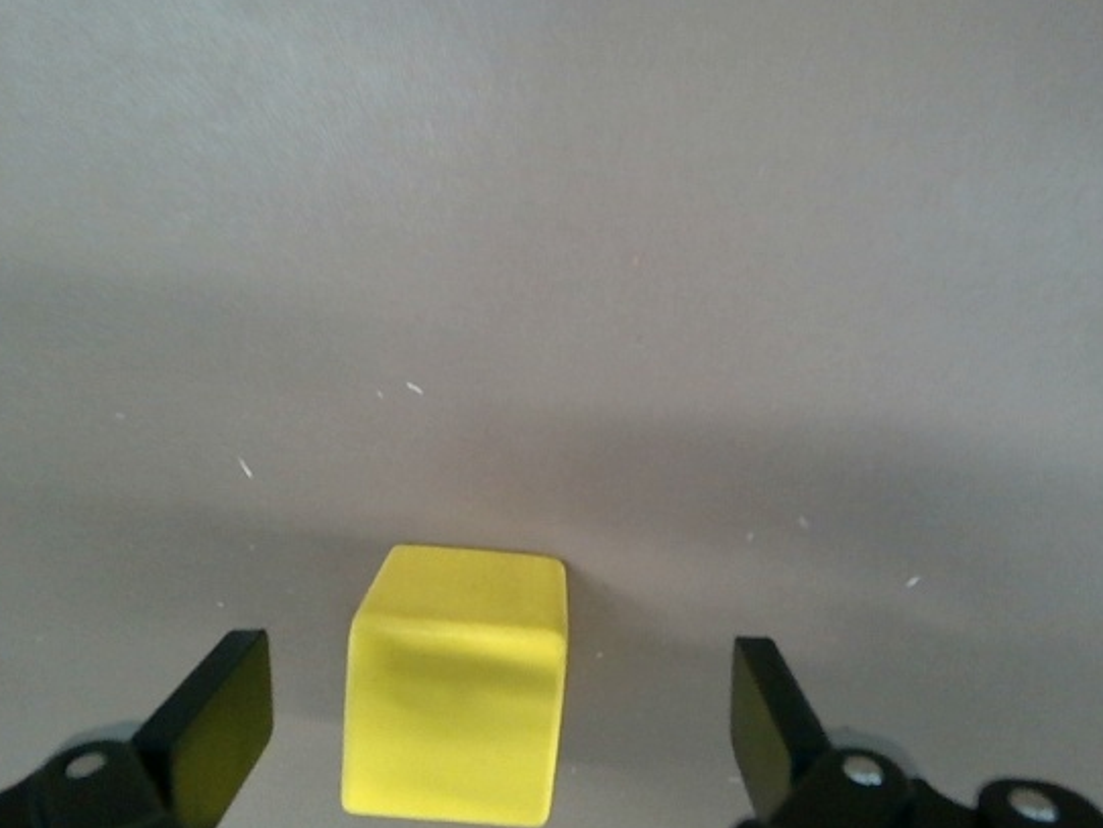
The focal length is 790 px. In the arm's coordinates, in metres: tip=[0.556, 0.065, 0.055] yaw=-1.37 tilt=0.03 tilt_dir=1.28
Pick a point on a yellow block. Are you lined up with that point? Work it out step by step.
Yellow block: at (458, 645)
Going straight down, the gripper lands at: (520, 594)
Error right in the picture ≈ -0.013 m
Error up in the picture ≈ -0.005 m
Picture right, in the arm's axes = (cos(yaw), sin(yaw)) = (cos(-1.37), sin(-1.37)) = (0.199, -0.980)
Picture up, in the arm's axes = (-sin(yaw), cos(yaw)) = (0.980, 0.199)
Move = error right × picture right + error up × picture up = -0.013 × (0.199, -0.980) + (-0.005) × (0.980, 0.199) = (-0.007, 0.012) m
Target = tip + move = (0.556, 0.065) + (-0.007, 0.012) = (0.549, 0.077) m
Length of the move = √((-0.007)² + 0.012²) = 0.014 m
Lined up (within 0.02 m)? 0.014 < 0.02, so yes
